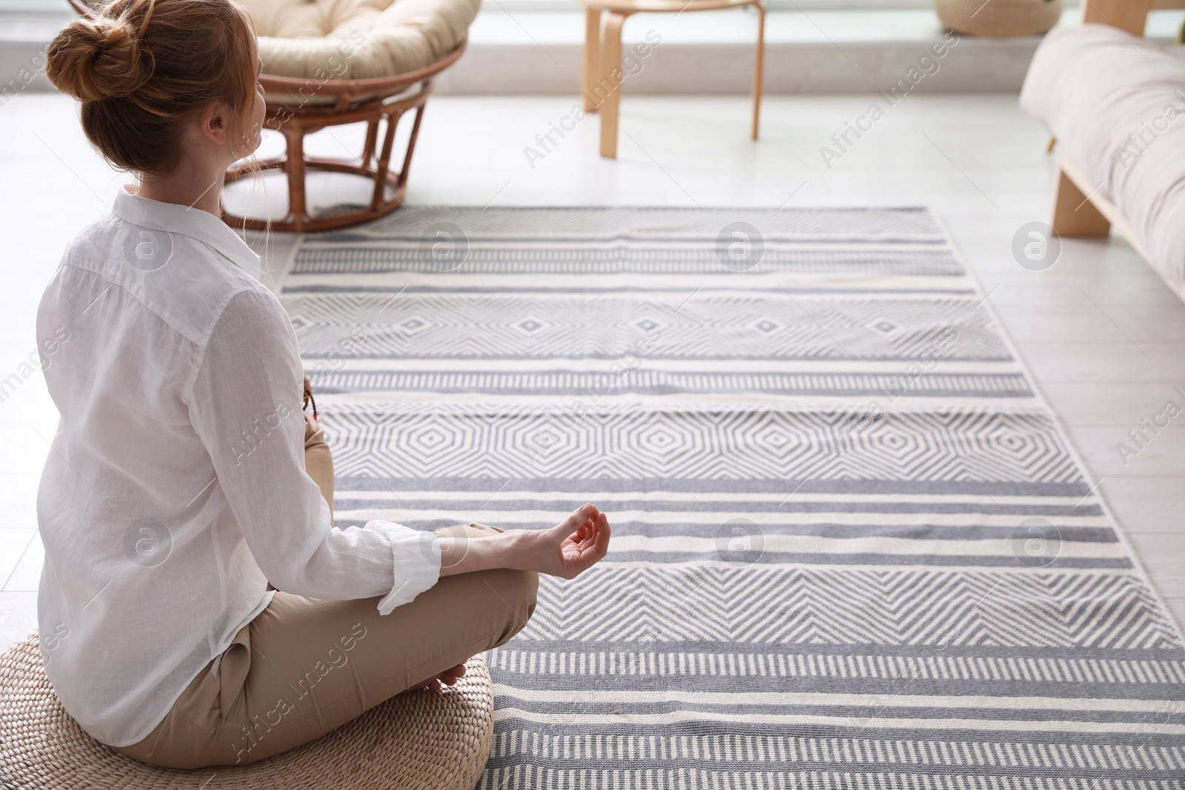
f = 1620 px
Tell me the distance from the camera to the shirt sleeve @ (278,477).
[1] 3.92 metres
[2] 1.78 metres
[2]
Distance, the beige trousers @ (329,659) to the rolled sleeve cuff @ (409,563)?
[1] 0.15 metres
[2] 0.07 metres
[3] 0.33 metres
[1]
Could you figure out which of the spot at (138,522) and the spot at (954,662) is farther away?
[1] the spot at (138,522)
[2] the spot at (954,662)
[2]
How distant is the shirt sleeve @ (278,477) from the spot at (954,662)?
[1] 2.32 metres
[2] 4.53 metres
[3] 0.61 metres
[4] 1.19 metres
[4]
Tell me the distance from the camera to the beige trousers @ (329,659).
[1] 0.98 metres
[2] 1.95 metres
[2]
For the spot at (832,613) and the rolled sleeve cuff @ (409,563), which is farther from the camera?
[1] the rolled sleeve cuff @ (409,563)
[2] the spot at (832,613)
[2]
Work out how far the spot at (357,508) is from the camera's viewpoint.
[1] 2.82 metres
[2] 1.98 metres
[1]
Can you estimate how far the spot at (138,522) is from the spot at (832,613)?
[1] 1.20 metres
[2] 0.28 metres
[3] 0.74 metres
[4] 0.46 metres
[1]
